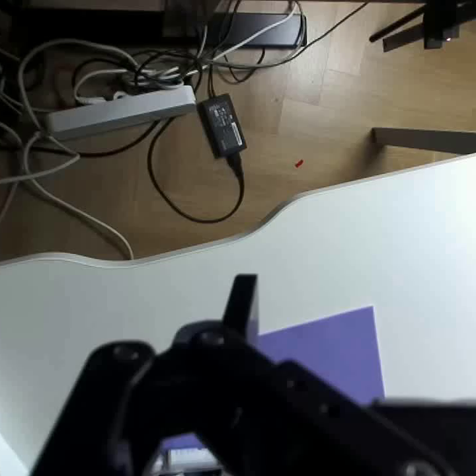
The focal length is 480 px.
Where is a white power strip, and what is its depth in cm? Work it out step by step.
Location: (128, 111)
Edge pixels: (48, 128), (194, 96)
Apparent size = √((194 − 48)² + (128 − 96)²) = 149 px
Real size ≈ 29.3 cm
Distance = focal length × real size / apparent size = 480 × 29.3 / 149 = 94.4 cm
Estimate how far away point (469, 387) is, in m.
0.644
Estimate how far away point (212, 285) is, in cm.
50.8
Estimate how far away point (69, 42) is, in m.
1.038
